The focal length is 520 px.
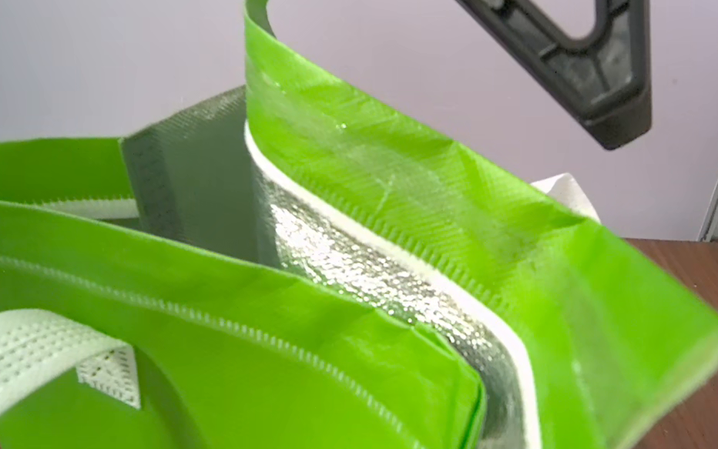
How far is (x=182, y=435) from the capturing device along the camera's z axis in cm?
12.8

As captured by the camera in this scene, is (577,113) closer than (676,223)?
Yes

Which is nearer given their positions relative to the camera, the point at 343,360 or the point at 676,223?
the point at 343,360

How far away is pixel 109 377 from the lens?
129 mm

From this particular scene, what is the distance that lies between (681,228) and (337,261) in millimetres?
669

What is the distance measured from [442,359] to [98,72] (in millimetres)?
678

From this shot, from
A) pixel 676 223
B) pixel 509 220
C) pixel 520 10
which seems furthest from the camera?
pixel 676 223

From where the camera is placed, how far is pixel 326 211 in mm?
112

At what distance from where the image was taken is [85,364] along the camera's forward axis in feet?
0.42

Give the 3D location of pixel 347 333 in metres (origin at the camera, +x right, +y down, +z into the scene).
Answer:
(-0.002, 0.021, 0.103)

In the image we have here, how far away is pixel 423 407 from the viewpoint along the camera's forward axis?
0.302 ft

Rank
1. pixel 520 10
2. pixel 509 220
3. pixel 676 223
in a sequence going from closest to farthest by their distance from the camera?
pixel 509 220
pixel 520 10
pixel 676 223

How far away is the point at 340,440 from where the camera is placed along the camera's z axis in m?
0.11

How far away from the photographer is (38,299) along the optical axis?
0.12 metres

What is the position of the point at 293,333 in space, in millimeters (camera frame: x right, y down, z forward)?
(-13, 22, 108)

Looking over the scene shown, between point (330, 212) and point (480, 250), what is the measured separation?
33 millimetres

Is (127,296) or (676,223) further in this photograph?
(676,223)

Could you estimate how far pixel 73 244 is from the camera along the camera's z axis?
0.12 metres

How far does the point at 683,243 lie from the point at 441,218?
626 mm

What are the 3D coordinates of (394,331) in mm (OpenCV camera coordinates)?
(7, 20, 98)

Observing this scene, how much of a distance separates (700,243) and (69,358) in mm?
679

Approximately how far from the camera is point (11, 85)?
0.69 m

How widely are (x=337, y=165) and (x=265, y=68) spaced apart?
0.079ft
